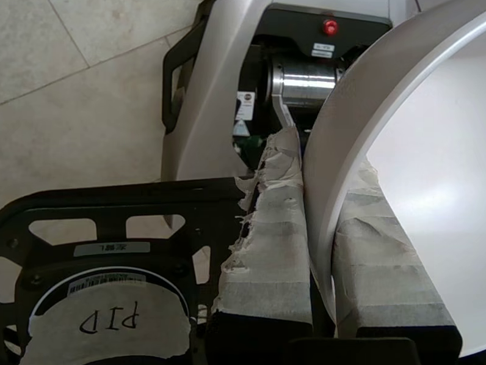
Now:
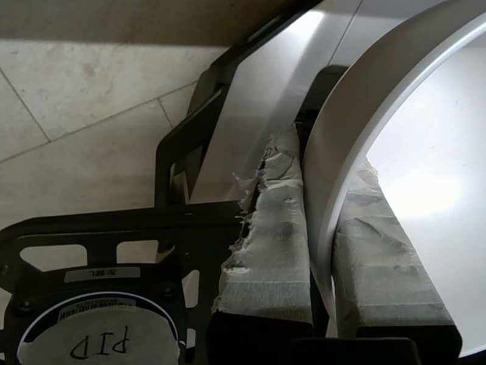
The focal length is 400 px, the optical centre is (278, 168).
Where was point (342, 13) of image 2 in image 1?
out of view
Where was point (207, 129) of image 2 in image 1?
[195, 47]
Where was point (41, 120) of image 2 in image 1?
[83, 51]
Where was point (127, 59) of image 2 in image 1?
[143, 7]
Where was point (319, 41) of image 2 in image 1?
out of view
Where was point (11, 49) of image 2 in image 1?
out of view
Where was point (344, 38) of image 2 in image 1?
out of view
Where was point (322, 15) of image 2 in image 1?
out of view
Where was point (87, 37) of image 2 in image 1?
out of view
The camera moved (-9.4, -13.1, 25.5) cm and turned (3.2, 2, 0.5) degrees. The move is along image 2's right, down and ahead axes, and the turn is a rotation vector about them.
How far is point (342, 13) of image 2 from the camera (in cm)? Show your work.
In image 1: out of view, so can't triangulate
Depth ≈ 42.4 cm
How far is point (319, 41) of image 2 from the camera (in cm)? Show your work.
In image 1: out of view, so can't triangulate
Depth ≈ 43.1 cm
